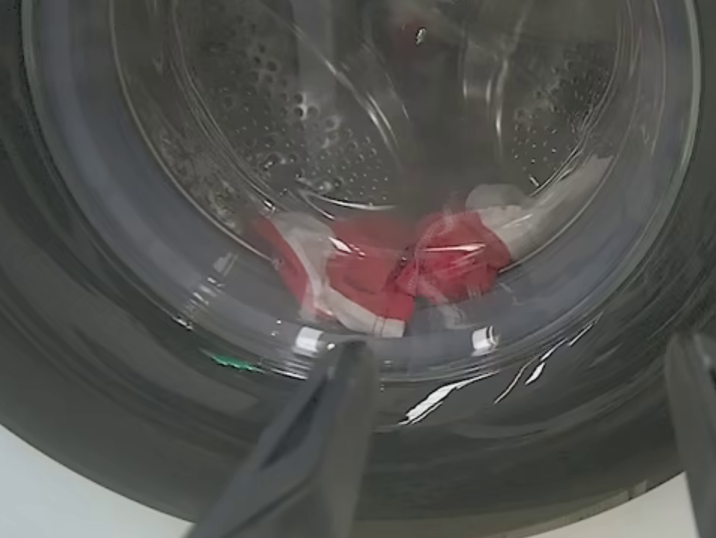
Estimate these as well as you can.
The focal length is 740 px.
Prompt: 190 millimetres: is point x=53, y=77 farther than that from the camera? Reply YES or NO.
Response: YES

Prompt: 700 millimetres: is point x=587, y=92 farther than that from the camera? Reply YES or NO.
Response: NO

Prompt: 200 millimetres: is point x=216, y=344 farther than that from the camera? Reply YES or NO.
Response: YES

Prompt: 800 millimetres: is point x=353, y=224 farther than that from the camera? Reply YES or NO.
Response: NO

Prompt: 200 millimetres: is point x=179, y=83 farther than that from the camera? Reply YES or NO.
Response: YES

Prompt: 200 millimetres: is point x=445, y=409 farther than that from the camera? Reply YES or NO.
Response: YES

